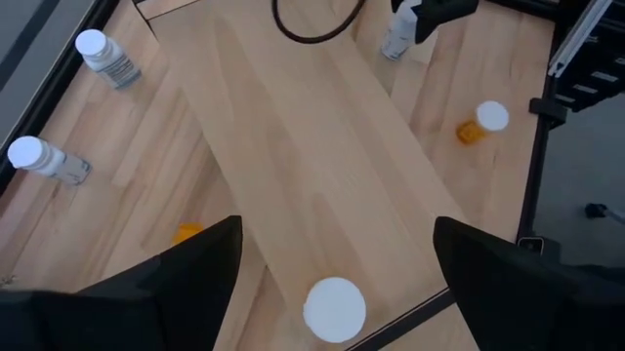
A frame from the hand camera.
pixel (42, 191)/the white cap near (335, 309) farther from lens - Pixel (42, 191).
nearest pick (pixel (119, 265), pixel (172, 258)) - Pixel (172, 258).
viewer distance to pixel (195, 175) - 46.3 cm.
lens-to-pixel (52, 79) distance - 47.0 cm.
which farther pixel (261, 314) vs pixel (537, 25) - Pixel (537, 25).
